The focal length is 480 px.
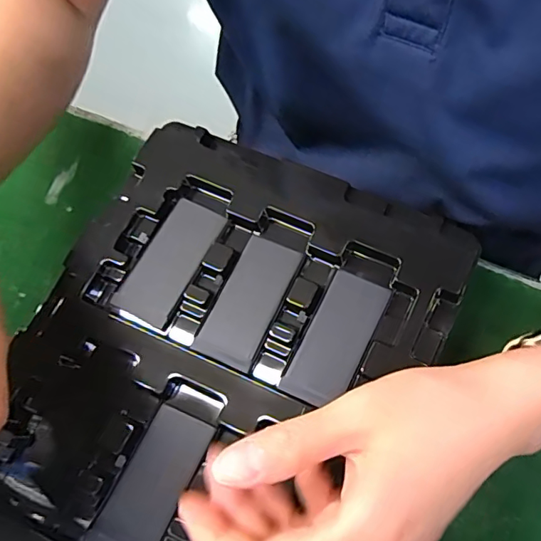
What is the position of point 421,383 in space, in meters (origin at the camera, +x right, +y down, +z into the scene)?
(0.063, 0.047, 0.187)

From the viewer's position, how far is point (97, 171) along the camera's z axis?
1.305ft

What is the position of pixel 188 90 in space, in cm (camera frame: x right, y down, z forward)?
(-10.6, -25.3, 74.0)

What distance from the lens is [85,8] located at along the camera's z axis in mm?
378

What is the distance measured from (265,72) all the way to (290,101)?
2.5 centimetres

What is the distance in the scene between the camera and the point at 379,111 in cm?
24.3

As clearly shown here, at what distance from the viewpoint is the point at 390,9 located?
0.708 feet

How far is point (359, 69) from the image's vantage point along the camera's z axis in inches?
9.32

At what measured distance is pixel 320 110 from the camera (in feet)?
0.962

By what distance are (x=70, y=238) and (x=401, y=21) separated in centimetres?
27.6

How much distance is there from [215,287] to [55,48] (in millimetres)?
197

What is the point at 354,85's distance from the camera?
244mm

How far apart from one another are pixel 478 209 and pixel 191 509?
205mm

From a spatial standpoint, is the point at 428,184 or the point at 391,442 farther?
the point at 428,184

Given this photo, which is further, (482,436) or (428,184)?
(428,184)

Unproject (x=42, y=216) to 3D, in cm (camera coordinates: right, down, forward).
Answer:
(-15.9, -3.6, 38.7)

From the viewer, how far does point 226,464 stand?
174 millimetres

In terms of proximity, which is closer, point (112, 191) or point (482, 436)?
point (482, 436)

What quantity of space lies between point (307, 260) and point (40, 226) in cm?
20.9

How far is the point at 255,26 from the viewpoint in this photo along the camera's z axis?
285 millimetres

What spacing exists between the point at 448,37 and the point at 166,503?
26.0cm

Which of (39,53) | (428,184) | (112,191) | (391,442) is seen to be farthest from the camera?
(112,191)

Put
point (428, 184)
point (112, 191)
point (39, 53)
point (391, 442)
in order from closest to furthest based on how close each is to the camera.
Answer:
point (391, 442) → point (428, 184) → point (39, 53) → point (112, 191)
